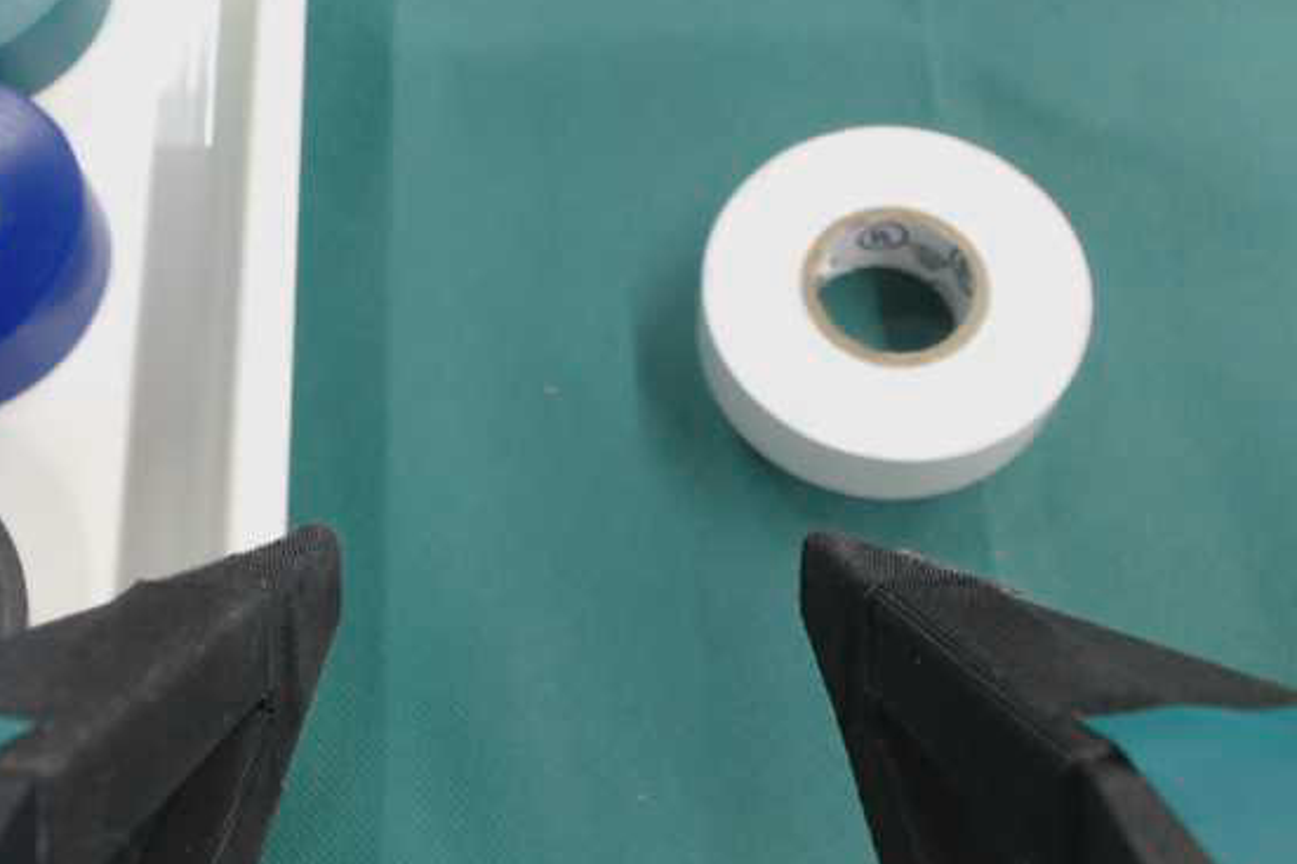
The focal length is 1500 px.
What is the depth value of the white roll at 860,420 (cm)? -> ~28.2 cm
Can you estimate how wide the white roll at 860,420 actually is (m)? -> ~0.075 m
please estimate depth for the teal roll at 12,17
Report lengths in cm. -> ~32.8 cm
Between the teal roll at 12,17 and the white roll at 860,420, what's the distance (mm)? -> ~203 mm
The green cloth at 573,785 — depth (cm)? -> ~27.5 cm
